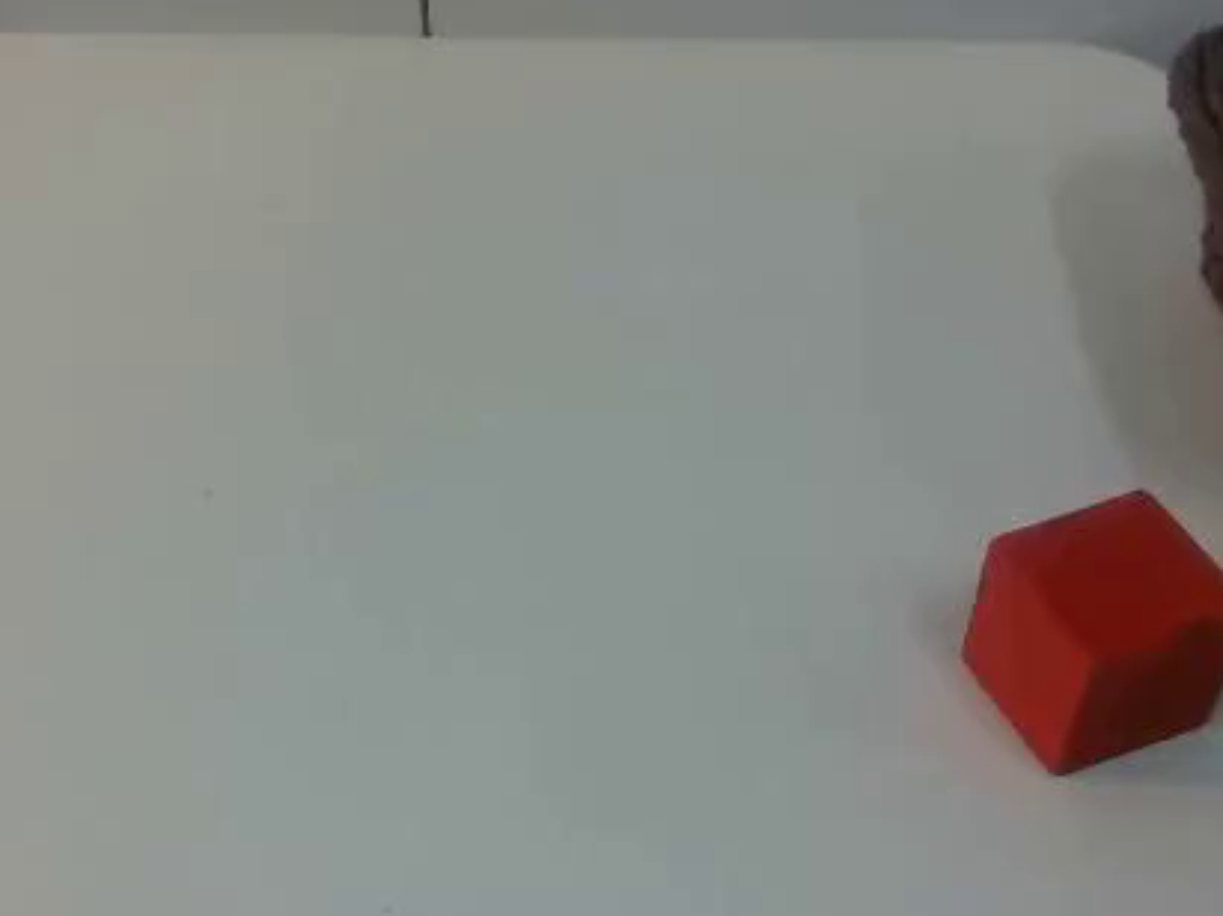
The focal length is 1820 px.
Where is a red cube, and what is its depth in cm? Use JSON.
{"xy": [1102, 629], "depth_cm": 46.5}
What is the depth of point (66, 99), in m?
0.732
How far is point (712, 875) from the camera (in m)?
0.479
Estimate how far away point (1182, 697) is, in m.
0.490
